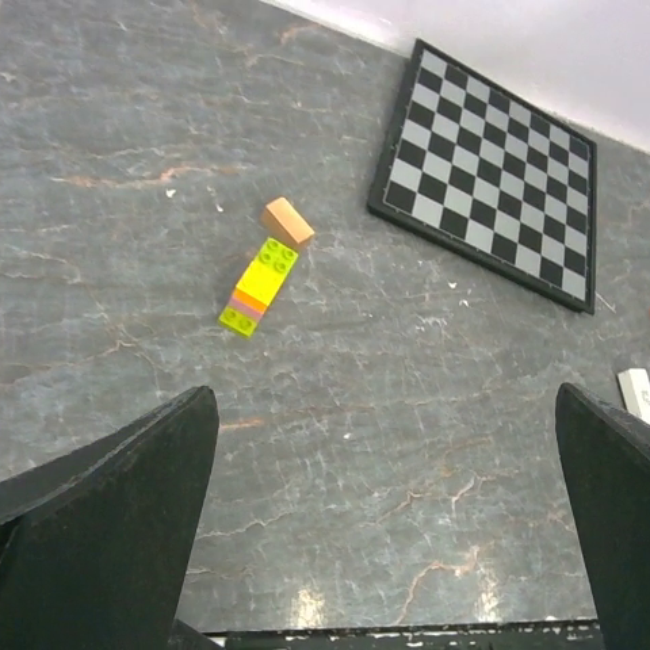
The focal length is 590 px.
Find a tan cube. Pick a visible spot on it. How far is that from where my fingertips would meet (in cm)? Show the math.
Where the fingertips would meet: pixel (384, 400), depth: about 14.9 cm
Tan cube: pixel (280, 220), depth: about 57.6 cm
Ahead = object depth - fingertip depth = 57.6 - 14.9 = 42.7 cm
Right of the fingertips: about -10.8 cm
Down from the fingertips: about -12.4 cm
Total distance = sqrt(ahead^2 + right^2 + down^2) = sqrt(42.7^2 + (-10.8)^2 + (-12.4)^2) = 45.8 cm
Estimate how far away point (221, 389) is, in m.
0.509
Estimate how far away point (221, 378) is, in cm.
51.3
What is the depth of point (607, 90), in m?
0.900
